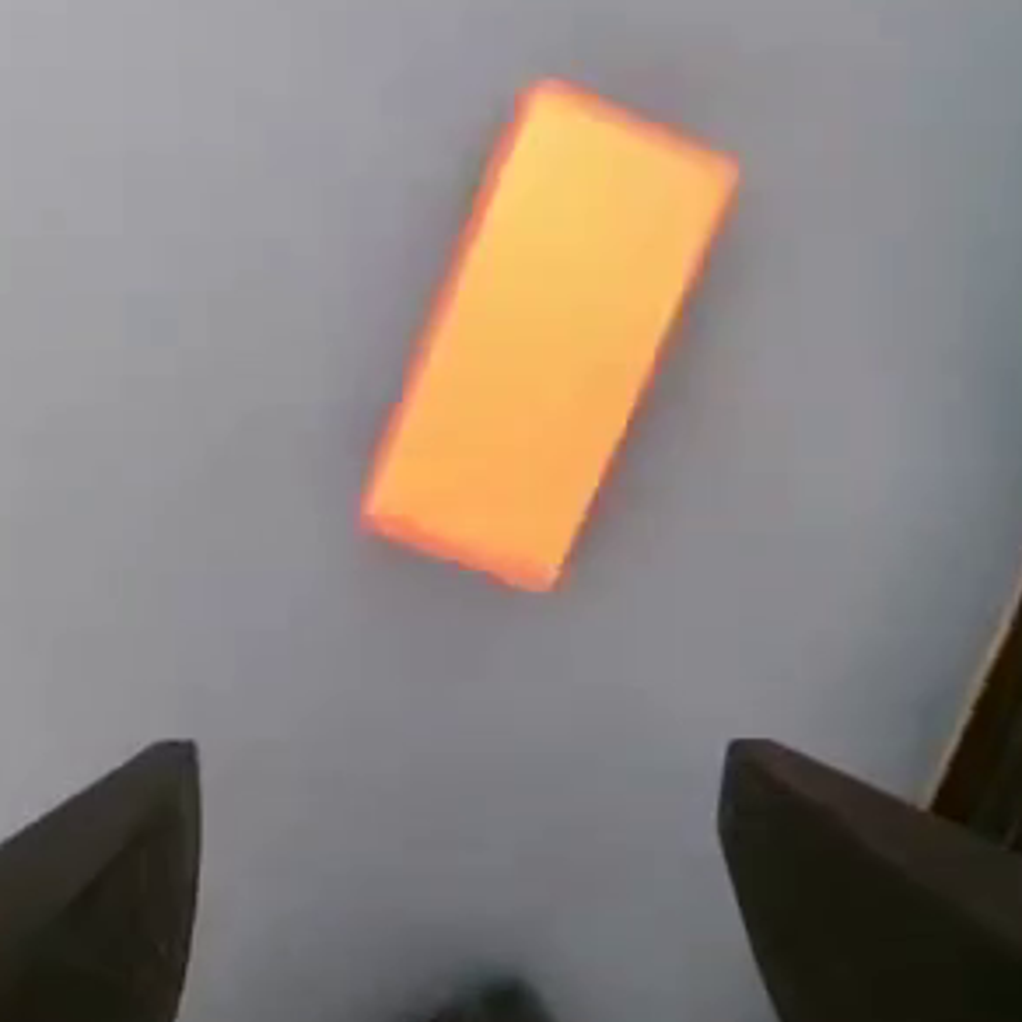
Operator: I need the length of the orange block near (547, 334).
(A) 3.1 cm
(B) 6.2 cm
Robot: (B) 6.2 cm
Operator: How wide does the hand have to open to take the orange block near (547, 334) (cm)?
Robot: 3.1 cm.
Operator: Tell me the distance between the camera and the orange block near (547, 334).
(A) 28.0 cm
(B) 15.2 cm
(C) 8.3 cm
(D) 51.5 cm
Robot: (B) 15.2 cm
